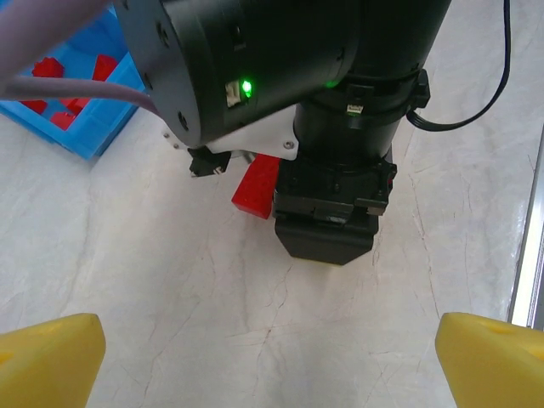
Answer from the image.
1. My hand camera: how far up or down to the red lego at pixel (104, 65) from my aim? Answer in centimetres. Tell me briefly.
A correction of 4.7 cm up.
2. How far must the jaws travel forward to reach the level of the blue tray at pixel (100, 121)? Answer in centimetres. Tell me briefly.
About 29.4 cm.
3. How much distance separates the camera from the red lego at pixel (104, 65)? Answer in centimetres. Tell me briefly.
Looks like 41.4 cm.
